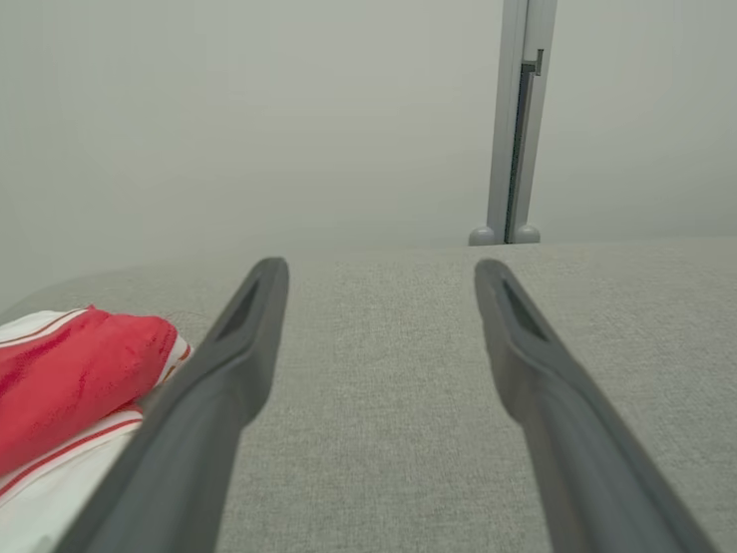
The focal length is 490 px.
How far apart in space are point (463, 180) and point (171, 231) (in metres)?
0.449

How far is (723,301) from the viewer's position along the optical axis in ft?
1.104

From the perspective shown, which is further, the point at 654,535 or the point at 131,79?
the point at 131,79

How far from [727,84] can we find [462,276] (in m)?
0.537

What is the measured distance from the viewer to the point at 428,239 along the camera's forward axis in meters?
0.756

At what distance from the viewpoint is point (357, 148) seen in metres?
0.683

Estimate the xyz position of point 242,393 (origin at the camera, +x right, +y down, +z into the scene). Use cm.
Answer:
(-2.0, 1.9, 8.3)

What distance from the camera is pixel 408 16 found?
592 mm

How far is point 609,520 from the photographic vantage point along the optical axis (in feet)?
0.186

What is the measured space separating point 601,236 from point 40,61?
833 mm

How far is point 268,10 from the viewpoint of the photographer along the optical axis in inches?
23.39

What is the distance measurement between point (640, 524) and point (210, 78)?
2.278ft

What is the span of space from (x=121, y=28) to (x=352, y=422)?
1.984ft

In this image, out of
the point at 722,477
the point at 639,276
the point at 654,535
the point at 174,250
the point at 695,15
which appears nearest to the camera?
the point at 654,535

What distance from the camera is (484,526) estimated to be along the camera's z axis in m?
0.214

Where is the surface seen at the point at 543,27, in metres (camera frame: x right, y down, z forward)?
(0.226, -0.322, 0.595)

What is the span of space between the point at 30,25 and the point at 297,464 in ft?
2.221

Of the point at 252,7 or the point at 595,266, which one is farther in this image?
the point at 252,7

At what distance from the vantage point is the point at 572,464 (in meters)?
0.064

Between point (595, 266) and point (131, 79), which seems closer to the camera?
point (595, 266)

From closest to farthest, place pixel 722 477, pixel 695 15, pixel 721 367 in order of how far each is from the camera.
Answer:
pixel 722 477 < pixel 721 367 < pixel 695 15

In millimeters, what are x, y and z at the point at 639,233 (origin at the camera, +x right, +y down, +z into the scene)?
(427, -67, 740)

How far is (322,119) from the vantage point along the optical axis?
663 mm
